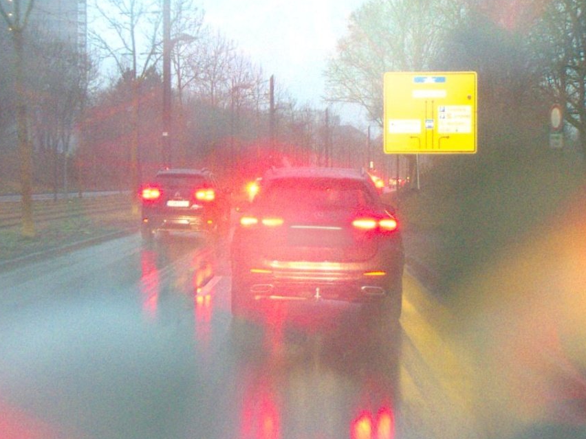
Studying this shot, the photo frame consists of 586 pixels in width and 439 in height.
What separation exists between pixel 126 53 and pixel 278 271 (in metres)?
25.0

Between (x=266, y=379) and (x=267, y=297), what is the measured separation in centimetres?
76

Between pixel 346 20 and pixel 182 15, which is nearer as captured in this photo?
pixel 182 15

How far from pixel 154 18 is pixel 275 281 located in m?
25.0

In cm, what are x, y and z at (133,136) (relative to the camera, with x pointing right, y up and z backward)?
(-508, 253, -3542)

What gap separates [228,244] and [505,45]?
32179mm

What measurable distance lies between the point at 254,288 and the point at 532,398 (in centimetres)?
3211

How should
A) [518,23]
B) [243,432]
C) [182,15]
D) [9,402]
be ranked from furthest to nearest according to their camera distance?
1. [518,23]
2. [182,15]
3. [243,432]
4. [9,402]

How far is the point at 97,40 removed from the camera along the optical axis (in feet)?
111

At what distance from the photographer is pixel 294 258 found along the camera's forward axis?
11.0 meters

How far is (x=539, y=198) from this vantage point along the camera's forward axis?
136 feet

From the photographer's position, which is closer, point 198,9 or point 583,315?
point 583,315

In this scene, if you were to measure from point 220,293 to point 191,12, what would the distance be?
25519mm

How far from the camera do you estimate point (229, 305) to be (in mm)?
10942

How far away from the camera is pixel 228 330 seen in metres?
11.0

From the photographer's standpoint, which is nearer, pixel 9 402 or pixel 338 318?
pixel 9 402

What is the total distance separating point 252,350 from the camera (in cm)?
1093

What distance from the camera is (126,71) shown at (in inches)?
1387

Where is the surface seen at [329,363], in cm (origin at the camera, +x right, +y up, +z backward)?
(36, -135, -1097)

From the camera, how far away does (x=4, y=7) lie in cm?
2245

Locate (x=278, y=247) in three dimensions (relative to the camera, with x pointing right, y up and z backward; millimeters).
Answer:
(-141, -262, -11005)

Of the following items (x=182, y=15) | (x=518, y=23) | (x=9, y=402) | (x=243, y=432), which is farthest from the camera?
(x=518, y=23)

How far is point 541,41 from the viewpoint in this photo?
41052 mm
